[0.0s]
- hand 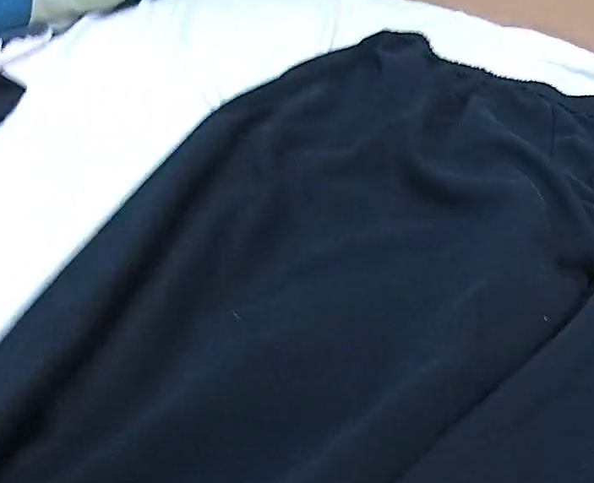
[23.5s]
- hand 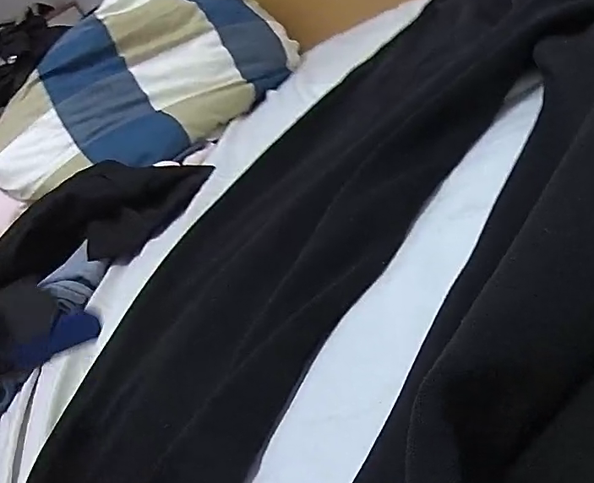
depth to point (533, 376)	120 mm
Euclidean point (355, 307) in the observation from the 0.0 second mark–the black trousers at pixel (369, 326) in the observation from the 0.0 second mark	11 mm
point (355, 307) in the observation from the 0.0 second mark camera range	213 mm
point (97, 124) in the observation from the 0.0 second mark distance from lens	409 mm
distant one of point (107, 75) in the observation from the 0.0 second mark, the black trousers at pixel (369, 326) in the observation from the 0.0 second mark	point (107, 75) in the observation from the 0.0 second mark
